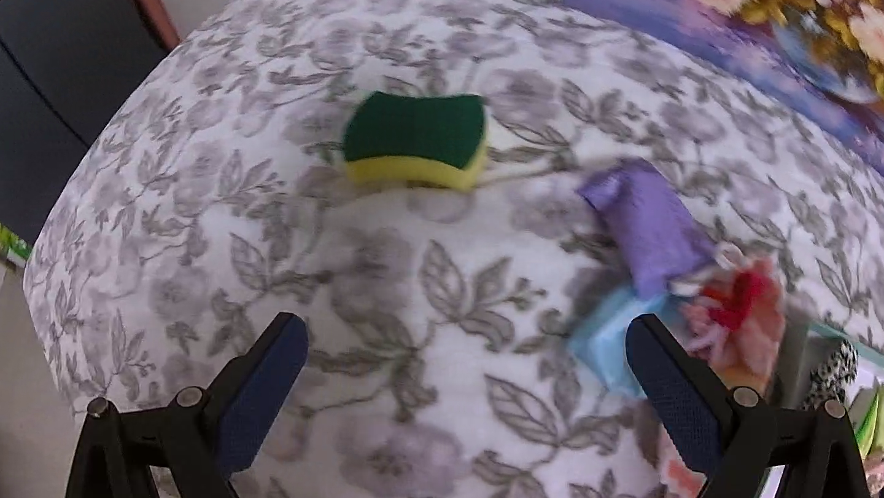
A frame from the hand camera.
Q: The green-and-yellow sponge — how long is it?
A: Approximately 3.8in
Q: What distance separates the green-and-yellow sponge from the camera?
A: Approximately 9.7in
